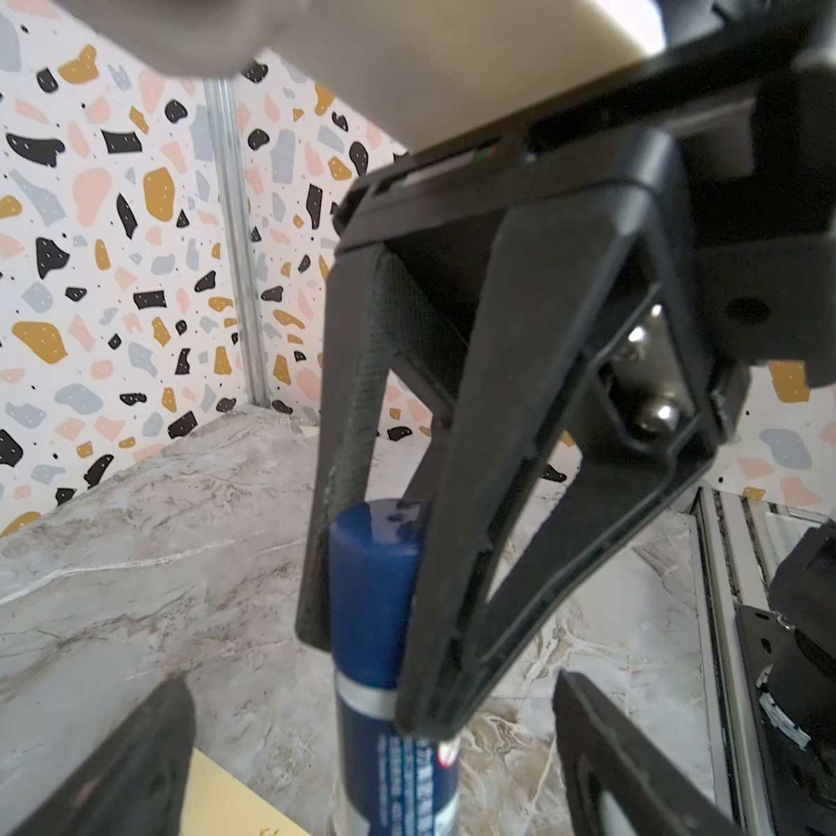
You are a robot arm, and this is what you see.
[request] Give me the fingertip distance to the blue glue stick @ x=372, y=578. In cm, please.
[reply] roughly 3.2cm
